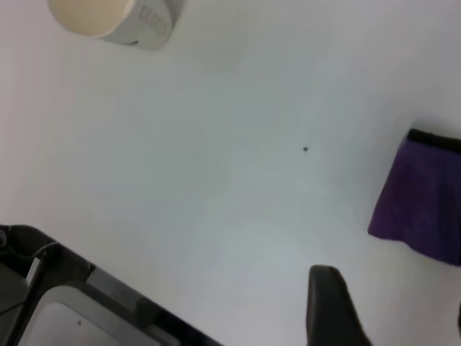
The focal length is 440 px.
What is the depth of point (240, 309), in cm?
49.2
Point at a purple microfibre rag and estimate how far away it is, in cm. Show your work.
Position in the image: (416, 213)
Edges: (413, 249), (446, 150)
Apparent size = √((446 - 413)² + (249 - 150)²) = 104 px
Physical size ≈ 9.9 cm
Distance = focal length · physical size / apparent size = 440 · 9.9 / 104 = 41.9 cm
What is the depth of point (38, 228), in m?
0.546
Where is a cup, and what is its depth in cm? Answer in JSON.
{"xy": [138, 23], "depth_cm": 39.7}
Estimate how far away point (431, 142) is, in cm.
41.5
